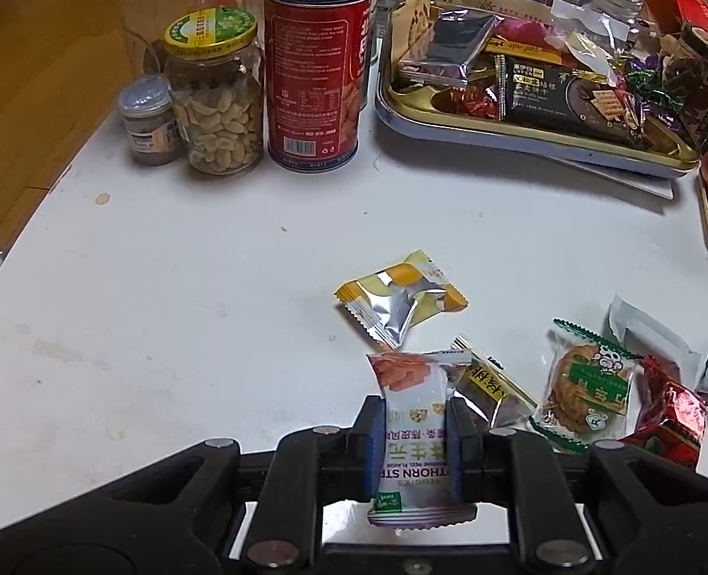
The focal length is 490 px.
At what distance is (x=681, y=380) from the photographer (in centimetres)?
26.5

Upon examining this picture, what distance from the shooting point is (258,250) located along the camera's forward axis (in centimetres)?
33.5

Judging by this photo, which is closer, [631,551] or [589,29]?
[631,551]

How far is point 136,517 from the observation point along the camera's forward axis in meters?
0.066

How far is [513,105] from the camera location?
0.345 metres

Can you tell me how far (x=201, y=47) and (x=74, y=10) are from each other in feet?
5.712

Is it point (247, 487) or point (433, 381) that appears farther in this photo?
point (433, 381)

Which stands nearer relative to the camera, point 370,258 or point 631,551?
point 631,551

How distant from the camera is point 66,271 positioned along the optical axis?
318mm

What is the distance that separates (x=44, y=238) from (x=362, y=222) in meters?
0.256

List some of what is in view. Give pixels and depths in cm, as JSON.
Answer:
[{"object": "red tin", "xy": [317, 69], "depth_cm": 30.5}, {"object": "red foil packet", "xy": [672, 415], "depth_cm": 23.3}, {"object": "gold tray", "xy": [534, 135], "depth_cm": 35.0}, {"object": "yellow-and-silver packet", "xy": [402, 296], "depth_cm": 29.7}, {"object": "green-edged cracker packet", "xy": [590, 392], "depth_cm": 25.6}, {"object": "white hawthorn strip packet", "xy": [415, 425], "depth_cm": 13.5}]

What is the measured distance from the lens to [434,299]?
303mm

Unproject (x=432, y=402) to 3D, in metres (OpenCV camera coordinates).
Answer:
(0.022, 0.033, 0.138)

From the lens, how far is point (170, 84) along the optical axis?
1.013ft

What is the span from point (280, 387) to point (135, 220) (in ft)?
0.584

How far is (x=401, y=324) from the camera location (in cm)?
28.8

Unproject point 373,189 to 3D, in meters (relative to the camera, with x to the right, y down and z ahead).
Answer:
(0.014, -0.076, 0.374)

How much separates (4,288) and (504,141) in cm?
40.9
